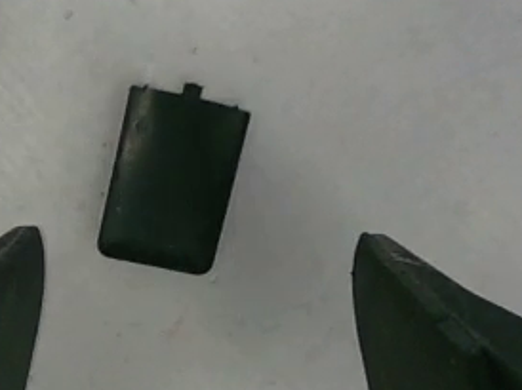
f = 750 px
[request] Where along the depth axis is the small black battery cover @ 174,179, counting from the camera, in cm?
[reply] around 24.0cm
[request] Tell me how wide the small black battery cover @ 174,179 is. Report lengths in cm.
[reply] around 3.8cm
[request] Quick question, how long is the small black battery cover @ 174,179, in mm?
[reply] around 60mm
